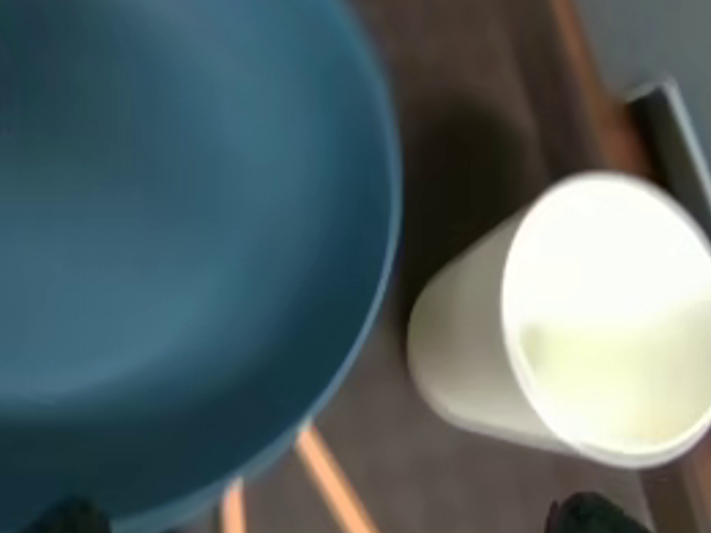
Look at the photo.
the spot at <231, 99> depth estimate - 11in
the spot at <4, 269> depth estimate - 10in
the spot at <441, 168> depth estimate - 13in
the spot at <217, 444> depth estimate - 10in
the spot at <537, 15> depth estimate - 14in
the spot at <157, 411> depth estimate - 10in
